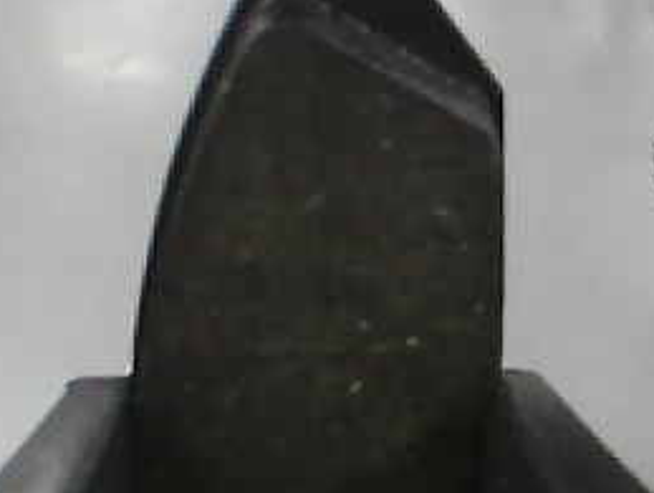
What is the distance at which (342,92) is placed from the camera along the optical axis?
11.8 cm

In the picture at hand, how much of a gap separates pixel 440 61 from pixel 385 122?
10 mm

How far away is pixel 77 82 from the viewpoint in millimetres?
2927

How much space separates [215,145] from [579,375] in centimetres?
197.0

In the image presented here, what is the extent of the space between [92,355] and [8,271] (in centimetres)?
29.7

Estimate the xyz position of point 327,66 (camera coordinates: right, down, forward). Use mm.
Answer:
(0, -17, 117)

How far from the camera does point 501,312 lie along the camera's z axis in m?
0.123

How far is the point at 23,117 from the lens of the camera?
2.725 m

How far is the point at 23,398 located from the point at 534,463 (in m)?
1.794

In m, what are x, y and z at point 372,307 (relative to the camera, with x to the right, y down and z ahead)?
(0.004, 0.006, 0.119)

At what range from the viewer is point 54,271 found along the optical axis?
214.9 centimetres

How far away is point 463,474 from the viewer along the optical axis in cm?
12.5

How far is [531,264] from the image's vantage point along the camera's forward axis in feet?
7.664

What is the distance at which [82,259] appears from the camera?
2191 millimetres

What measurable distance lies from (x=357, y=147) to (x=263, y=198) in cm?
1.0

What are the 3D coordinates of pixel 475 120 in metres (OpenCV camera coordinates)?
(0.015, -0.012, 0.122)

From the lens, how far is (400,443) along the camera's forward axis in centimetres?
12.2

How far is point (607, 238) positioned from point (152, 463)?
7.874 ft
